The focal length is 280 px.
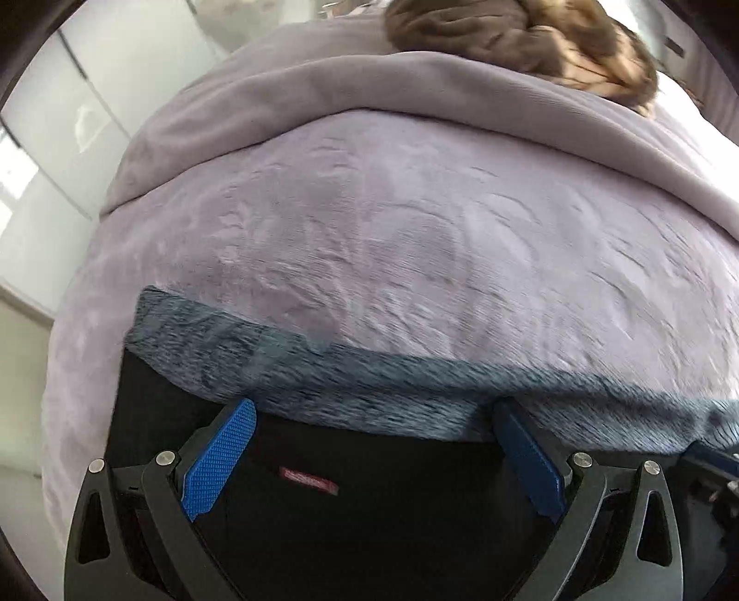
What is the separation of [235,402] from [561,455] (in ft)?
0.367

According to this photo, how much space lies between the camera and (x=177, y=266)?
0.446ft

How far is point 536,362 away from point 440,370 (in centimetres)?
3.9

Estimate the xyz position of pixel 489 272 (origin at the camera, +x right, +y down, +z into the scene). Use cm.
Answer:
(5.0, -1.9, 11.1)

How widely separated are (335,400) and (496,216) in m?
0.111

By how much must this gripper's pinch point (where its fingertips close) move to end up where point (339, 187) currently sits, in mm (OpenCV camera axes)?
(-15, -100, 2)

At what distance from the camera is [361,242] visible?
120mm

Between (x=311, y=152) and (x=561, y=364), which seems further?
(x=311, y=152)

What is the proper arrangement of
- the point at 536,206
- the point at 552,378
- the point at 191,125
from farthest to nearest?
the point at 191,125
the point at 536,206
the point at 552,378

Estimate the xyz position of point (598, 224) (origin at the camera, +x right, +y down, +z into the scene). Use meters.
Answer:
(0.128, -0.052, 0.116)

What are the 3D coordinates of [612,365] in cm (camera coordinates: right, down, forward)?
(10.5, 2.1, 9.0)

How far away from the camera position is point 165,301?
0.130 meters

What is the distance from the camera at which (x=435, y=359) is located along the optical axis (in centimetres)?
10.1

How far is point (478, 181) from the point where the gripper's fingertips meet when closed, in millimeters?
122

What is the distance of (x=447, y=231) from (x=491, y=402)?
0.074 metres

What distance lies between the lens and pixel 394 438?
0.101 metres

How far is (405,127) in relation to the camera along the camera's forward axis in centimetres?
14.9

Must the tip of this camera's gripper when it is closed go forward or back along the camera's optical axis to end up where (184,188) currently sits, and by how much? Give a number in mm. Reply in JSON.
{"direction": "forward", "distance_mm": 42}

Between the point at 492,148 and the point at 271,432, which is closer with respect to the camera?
the point at 271,432

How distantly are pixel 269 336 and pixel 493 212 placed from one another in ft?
0.385

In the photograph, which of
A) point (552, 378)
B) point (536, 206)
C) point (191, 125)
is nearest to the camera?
point (552, 378)

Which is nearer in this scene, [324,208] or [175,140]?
[324,208]

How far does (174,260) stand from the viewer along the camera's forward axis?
0.139 meters

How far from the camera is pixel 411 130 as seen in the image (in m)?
0.149

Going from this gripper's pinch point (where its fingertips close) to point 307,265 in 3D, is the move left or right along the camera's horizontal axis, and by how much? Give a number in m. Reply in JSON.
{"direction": "left", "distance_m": 0.027}

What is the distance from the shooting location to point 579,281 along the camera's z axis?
0.347 ft

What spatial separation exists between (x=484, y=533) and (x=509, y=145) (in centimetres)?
20.7
